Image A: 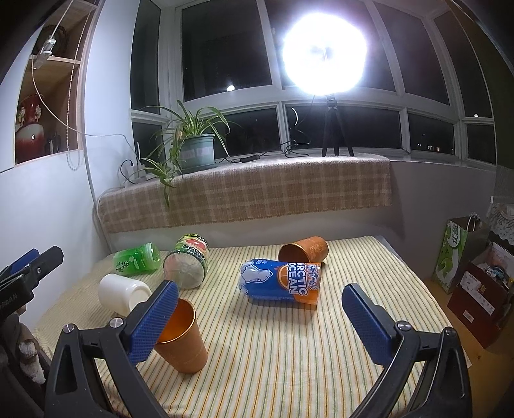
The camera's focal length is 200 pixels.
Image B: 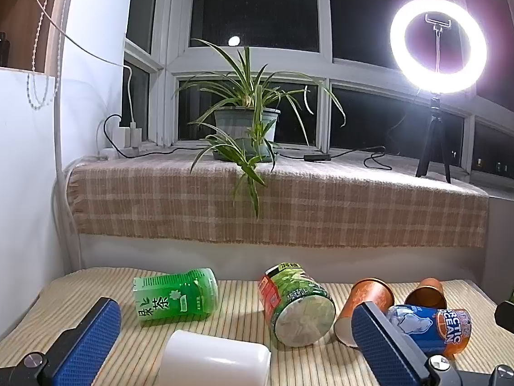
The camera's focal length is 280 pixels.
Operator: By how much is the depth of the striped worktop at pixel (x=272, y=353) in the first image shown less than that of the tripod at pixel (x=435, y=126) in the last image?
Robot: 298 mm
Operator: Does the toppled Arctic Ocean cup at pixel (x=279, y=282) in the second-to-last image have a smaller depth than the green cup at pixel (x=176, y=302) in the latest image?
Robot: Yes
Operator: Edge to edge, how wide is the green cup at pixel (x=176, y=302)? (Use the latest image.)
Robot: 60 mm
